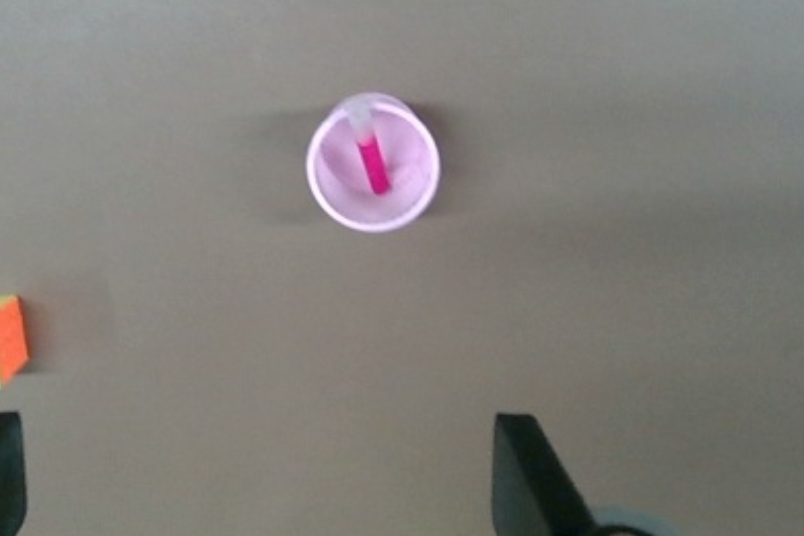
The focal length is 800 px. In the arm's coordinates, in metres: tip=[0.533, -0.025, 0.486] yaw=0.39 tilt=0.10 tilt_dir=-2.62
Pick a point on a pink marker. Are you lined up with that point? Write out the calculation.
Pink marker: at (359, 112)
Spot straight below the gripper: (355, 180)
Gap right in the image ≈ 0.007 m
Gap up in the image ≈ 0.057 m
Image right, in the arm's axes = (cos(yaw), sin(yaw)) = (cos(0.39), sin(0.39)) = (0.925, 0.380)
Image up, in the arm's axes = (-sin(yaw), cos(yaw)) = (-0.380, 0.925)
Move = gap right × image right + gap up × image up = 0.007 × (0.925, 0.380) + 0.057 × (-0.380, 0.925) = (-0.015, 0.055) m
Goal = tip + move = (0.533, -0.025) + (-0.015, 0.055) = (0.518, 0.030) m
Distance to move = √((-0.015)² + 0.055²) = 0.057 m
Lined up (within 0.02 m)? 0.057 ≥ 0.02, so no
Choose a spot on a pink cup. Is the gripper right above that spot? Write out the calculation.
Pink cup: at (365, 211)
Spot straight below the gripper: (355, 180)
Gap right in the image ≈ 0.010 m
Gap up in the image ≈ -0.017 m
Image right, in the arm's axes = (cos(yaw), sin(yaw)) = (cos(0.39), sin(0.39)) = (0.925, 0.380)
Image up, in the arm's axes = (-sin(yaw), cos(yaw)) = (-0.380, 0.925)
Move = gap right × image right + gap up × image up = 0.010 × (0.925, 0.380) + (-0.017) × (-0.380, 0.925) = (0.016, -0.012) m
Goal = tip + move = (0.533, -0.025) + (0.016, -0.012) = (0.549, -0.037) m
Distance to move = √(0.016² + (-0.012)²) = 0.02000 m
Lined up (within 0.02 m)? 0.02000 ≥ 0.02, so no
